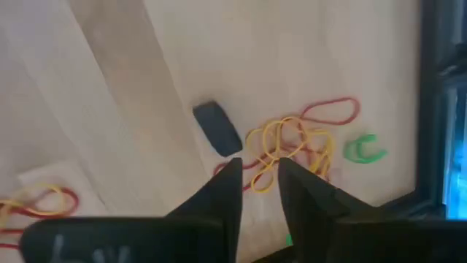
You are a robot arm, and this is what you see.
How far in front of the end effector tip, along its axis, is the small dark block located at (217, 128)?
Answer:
I'd say 0.099 m.
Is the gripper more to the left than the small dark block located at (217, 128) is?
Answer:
no
